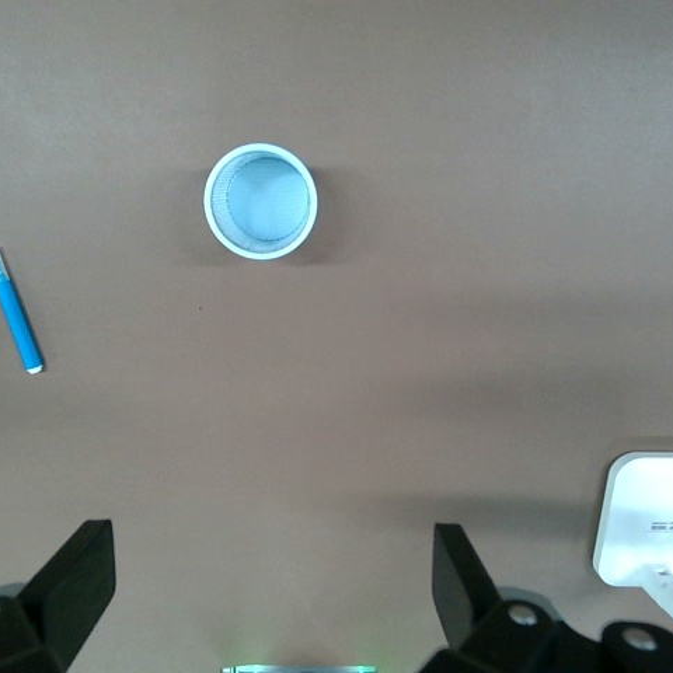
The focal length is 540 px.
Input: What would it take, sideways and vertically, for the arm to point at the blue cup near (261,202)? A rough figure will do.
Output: It needs 4cm to the left and 15cm up.
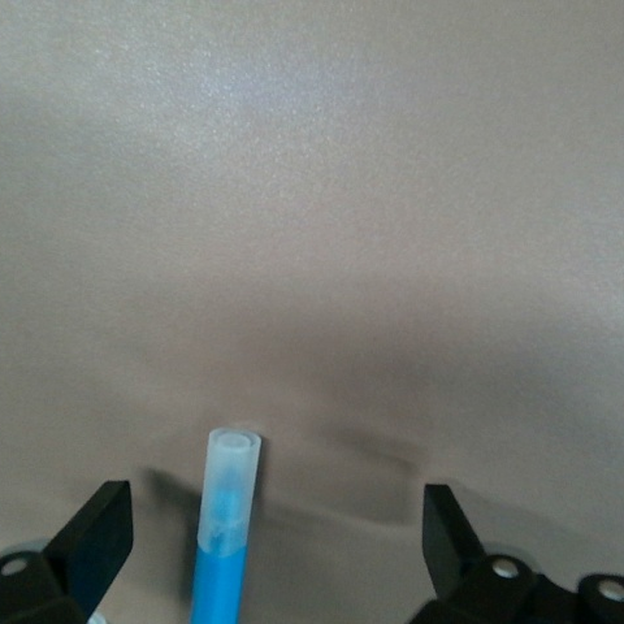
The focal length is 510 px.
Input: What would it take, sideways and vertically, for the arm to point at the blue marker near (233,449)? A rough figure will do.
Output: It needs 1cm to the left and 2cm up.
